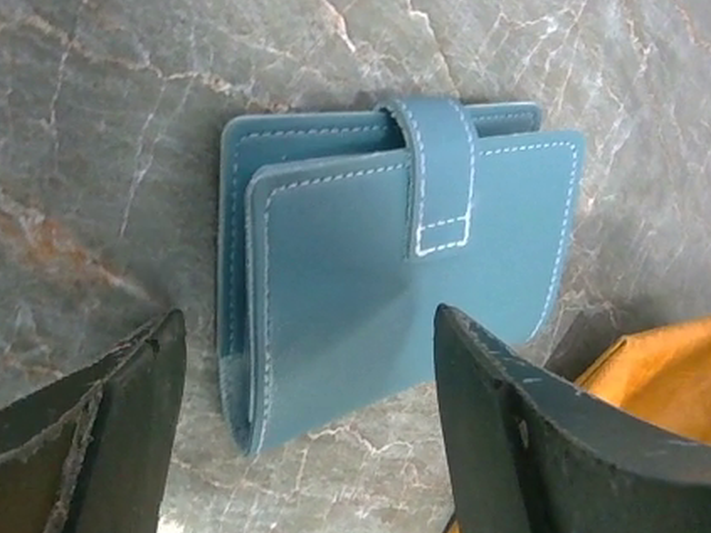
If the gripper moves 4 cm in the direction it points, is it still short of the card holder seen at (365, 219), or not? Return a boolean.
False

does the gripper's pointing line pass within 0.9 cm of the card holder seen at (365, 219)
Return a boolean.
False

